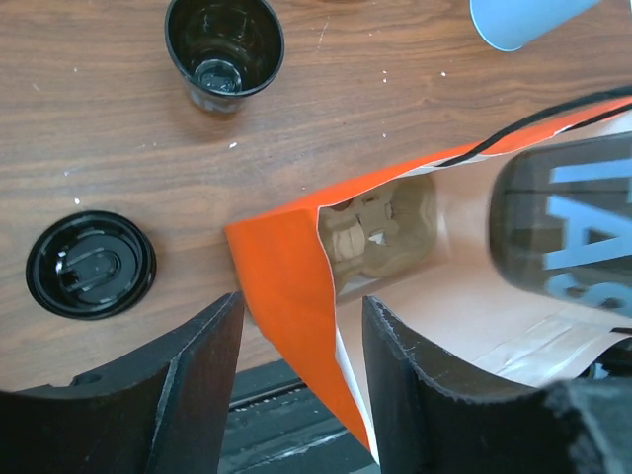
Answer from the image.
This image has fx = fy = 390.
Find the distance between the spot at pixel 38,65 and the camera. Give it in mm. Tell me briefly.
333 millimeters.
in the picture how much farther away the spot at pixel 563,34 is than the spot at pixel 258,136
Give it in mm. Tell me briefly.
by 144 millimeters
How far from the spot at pixel 276,48 is the spot at pixel 258,136? Give it in mm. Tell me briefly.
approx 102 millimeters
Work out how far the spot at pixel 586,395 is from the camera's viewpoint. Give it in mm. Tell me briefly.
Maybe 33 millimeters.
The spot at pixel 378,212 is less than 210 millimeters from camera, true? (Y/N)
N
Is the spot at pixel 239,80 or is the spot at pixel 276,48 the farther one from the camera? Tell me briefly.
The spot at pixel 239,80, by depth.
